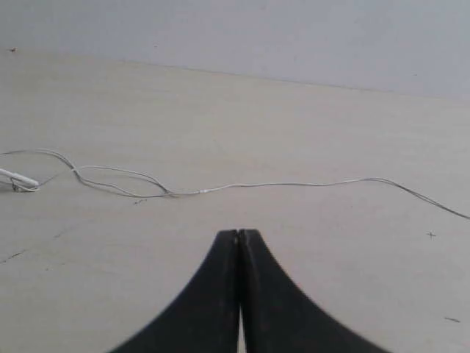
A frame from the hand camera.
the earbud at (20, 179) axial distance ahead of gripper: 0.244m
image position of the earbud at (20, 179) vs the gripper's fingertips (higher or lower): Higher
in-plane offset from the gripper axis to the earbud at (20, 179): Left by 0.222m, down by 0.079m
